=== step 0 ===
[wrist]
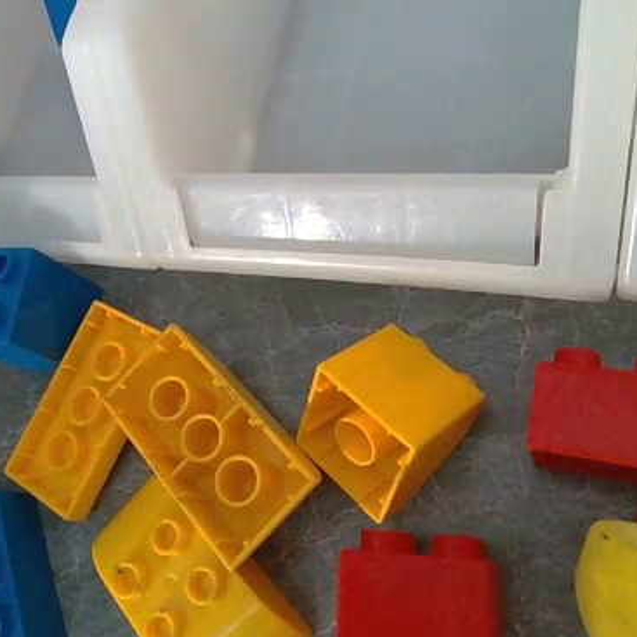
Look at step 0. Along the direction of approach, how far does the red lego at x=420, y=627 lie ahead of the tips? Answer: It's 0.027 m.
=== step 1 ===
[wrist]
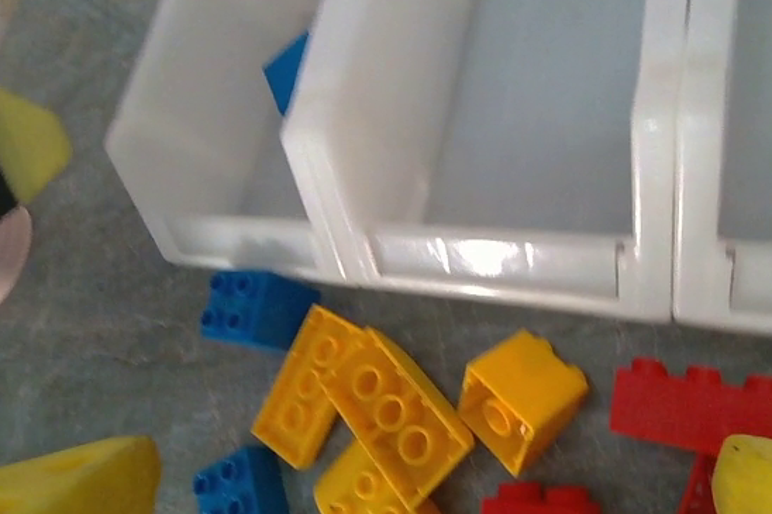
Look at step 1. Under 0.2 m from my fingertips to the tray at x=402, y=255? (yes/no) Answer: Yes
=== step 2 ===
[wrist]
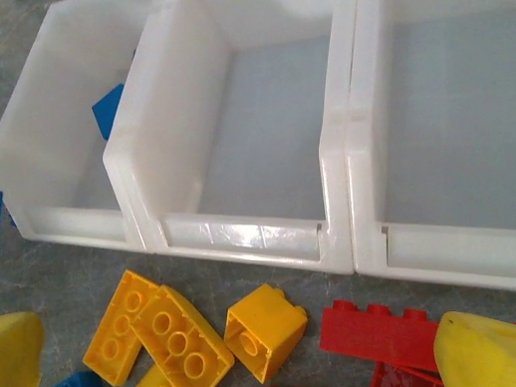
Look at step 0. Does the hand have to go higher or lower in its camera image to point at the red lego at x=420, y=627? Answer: Looks like down.
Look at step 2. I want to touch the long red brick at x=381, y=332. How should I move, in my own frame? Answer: The fingertips need to go 0.062 m right, 0.061 m down and 0.057 m forward.
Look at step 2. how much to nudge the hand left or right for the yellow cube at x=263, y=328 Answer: Probably 0.012 m right.
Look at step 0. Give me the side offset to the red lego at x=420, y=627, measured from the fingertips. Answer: That's 0.038 m right.
